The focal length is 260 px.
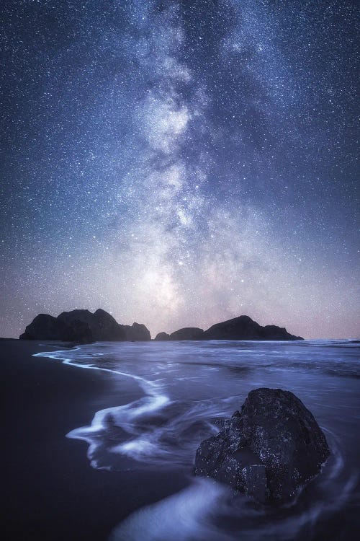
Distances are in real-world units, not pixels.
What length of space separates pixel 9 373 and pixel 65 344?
1107 inches

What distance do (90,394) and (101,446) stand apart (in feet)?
8.78

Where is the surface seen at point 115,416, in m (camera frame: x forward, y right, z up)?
(3.96, -0.97, -2.20)

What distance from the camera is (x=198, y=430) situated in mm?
3326

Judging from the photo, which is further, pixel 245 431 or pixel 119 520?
pixel 245 431

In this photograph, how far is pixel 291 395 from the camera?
8.65 feet

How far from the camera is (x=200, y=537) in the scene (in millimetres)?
1632

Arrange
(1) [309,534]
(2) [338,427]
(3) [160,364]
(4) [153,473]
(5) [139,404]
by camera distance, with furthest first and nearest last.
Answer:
1. (3) [160,364]
2. (5) [139,404]
3. (2) [338,427]
4. (4) [153,473]
5. (1) [309,534]

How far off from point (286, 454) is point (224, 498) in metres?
0.56

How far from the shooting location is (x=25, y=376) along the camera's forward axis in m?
7.01

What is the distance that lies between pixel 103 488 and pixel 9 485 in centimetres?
72

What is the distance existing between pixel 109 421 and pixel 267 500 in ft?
8.16

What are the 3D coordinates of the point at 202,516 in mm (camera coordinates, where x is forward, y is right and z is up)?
(1792, 154, -1675)

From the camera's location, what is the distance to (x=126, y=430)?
11.1ft

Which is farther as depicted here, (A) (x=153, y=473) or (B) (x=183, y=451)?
(B) (x=183, y=451)

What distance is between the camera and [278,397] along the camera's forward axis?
251 centimetres

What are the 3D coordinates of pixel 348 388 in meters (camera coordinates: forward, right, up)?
(6.47, 4.13, -2.89)

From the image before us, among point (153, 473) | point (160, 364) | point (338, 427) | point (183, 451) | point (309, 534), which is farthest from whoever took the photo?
point (160, 364)

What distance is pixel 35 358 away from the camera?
12.1 meters

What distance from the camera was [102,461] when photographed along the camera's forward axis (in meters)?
2.47

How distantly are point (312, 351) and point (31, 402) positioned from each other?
940 inches

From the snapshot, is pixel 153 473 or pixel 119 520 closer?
pixel 119 520

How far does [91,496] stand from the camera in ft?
6.21
